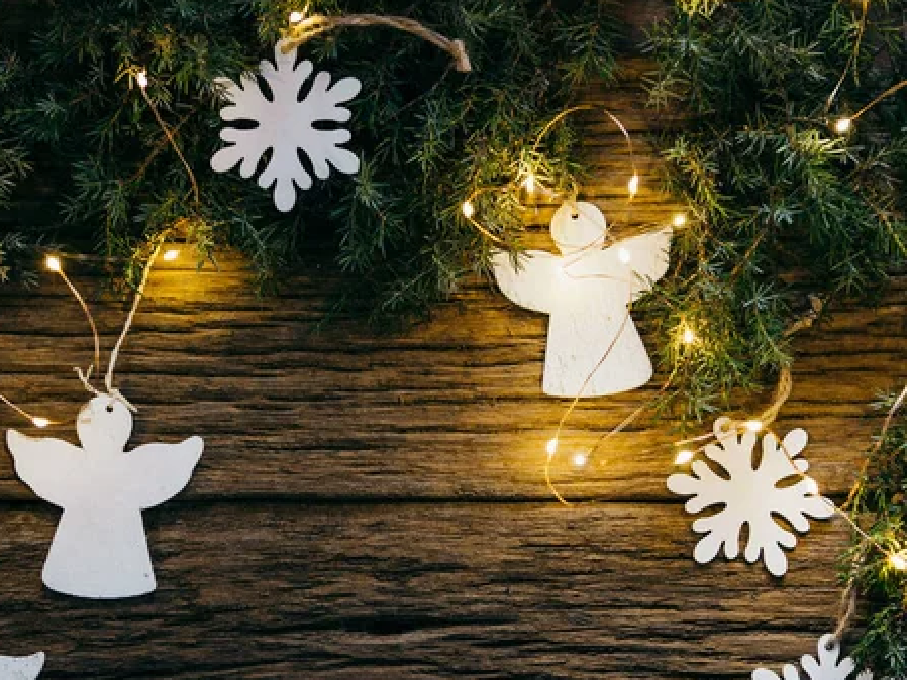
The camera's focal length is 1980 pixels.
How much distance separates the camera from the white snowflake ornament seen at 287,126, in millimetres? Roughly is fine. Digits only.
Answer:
737
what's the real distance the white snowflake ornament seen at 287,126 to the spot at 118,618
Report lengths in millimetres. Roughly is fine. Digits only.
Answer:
195
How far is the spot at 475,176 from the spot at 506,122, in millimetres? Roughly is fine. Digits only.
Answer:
24
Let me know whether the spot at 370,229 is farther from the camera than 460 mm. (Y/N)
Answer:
Y.
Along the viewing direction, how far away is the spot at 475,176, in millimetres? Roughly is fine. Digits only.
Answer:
728
